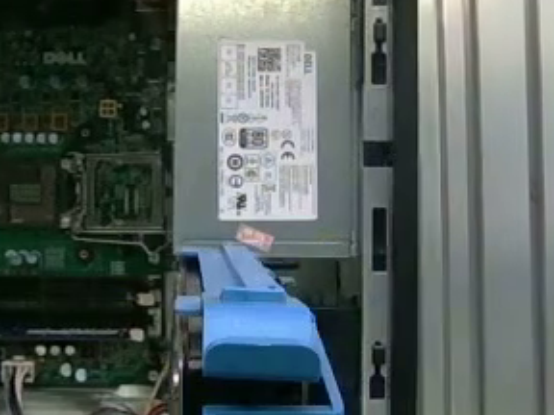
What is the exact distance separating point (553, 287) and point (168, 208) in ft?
0.84

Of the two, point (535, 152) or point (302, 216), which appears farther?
point (535, 152)

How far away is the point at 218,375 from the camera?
0.11 m

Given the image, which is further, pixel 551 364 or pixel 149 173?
pixel 551 364

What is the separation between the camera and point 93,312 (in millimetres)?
457

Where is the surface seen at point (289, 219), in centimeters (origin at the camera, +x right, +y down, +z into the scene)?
(0.5, 0.5, 33.3)

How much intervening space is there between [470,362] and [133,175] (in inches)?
9.71

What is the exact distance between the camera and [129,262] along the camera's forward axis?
46.5 cm

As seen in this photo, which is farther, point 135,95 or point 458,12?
point 458,12

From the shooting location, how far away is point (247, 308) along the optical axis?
12.8 cm

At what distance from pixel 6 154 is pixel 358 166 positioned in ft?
0.77

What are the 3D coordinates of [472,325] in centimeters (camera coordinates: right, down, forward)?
(12.4, 7.5, 51.2)

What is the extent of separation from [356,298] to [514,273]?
211 mm

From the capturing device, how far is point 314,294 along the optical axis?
353 millimetres

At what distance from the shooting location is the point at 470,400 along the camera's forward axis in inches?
20.22

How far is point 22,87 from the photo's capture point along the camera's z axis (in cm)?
45.2

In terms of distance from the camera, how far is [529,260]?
1.686ft
